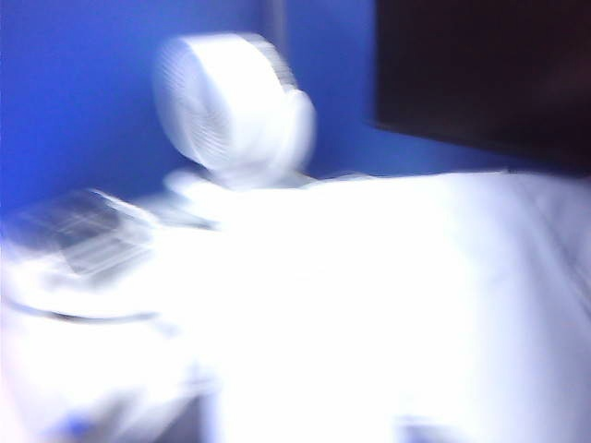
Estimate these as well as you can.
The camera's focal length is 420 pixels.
* **distant one of point (190,87), point (328,112):** point (328,112)
* **depth at point (302,55) (centimetres):** 79
* **direct distance point (102,187)–point (190,87) (centimetres):** 22
* **point (18,77) camera distance (centimetres):** 54
* **range point (107,161) to point (426,105) (centimetres):** 50
* **point (426,105) distance from viewpoint (centimetres):** 52
